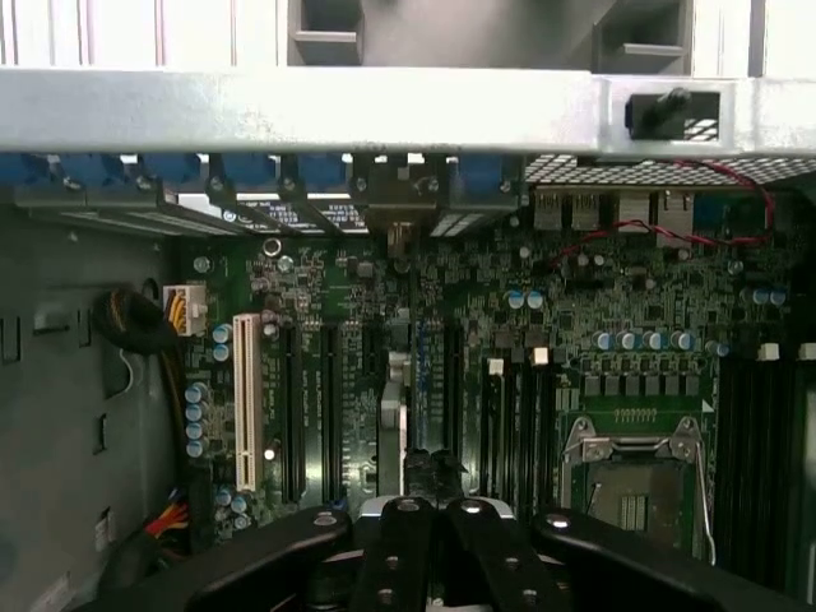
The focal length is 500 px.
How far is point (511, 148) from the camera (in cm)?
10.2
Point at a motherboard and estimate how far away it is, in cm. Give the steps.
Pixel: (545, 349)
Endpoints: (186, 362), (719, 376)
Apparent span = √((719 - 186)² + (376 - 362)²) = 533 px
Actual span ≈ 27.4 cm
Depth = focal length × actual span / apparent span = 500 × 27.4 / 533 = 25.7 cm
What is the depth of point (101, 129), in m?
0.099
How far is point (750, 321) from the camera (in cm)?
25.7
